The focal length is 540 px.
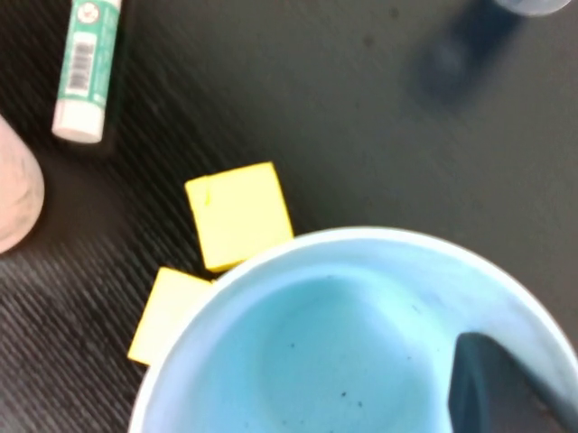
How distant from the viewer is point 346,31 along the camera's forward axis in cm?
28.8

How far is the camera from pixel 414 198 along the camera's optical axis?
274mm

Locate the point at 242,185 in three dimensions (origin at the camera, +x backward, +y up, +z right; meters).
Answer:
(-0.229, 0.016, -0.017)

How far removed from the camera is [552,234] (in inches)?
10.86

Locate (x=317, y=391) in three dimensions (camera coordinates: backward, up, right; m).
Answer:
(-0.234, -0.073, 0.015)

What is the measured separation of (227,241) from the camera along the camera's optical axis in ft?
0.739

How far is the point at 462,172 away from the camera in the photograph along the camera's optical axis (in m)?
0.277

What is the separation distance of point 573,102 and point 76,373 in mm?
281

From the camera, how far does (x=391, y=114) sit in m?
0.281

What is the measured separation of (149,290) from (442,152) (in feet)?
0.527

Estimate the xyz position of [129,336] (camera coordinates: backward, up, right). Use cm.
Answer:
(-25.3, -5.3, -7.0)

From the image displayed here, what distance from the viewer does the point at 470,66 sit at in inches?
11.31

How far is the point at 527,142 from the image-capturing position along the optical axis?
282mm

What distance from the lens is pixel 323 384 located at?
0.235 m

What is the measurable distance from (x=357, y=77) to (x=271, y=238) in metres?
0.110

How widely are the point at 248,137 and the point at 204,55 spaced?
0.049m

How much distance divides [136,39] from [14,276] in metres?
0.130
